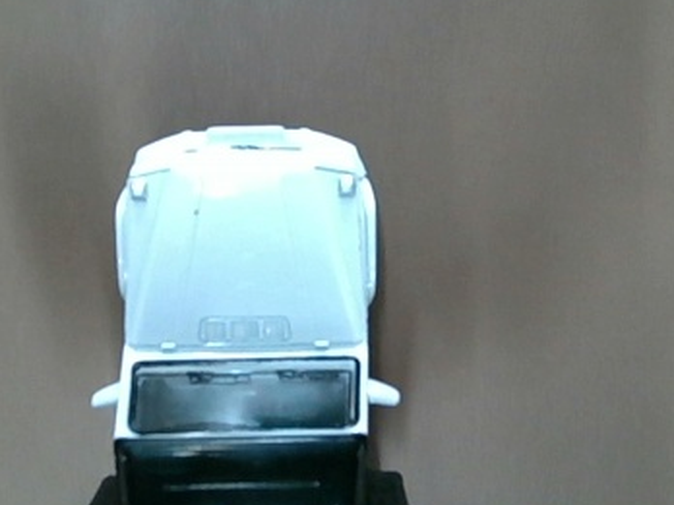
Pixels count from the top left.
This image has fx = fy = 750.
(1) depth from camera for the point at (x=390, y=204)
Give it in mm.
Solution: Approximately 171 mm.
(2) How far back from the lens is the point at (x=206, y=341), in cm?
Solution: Approximately 13.9 cm.
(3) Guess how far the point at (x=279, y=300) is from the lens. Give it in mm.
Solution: Approximately 141 mm.
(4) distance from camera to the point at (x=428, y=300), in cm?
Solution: Approximately 17.5 cm.
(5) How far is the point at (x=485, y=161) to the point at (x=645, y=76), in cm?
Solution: Approximately 4.0 cm.
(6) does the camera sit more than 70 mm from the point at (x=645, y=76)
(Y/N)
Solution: Y.
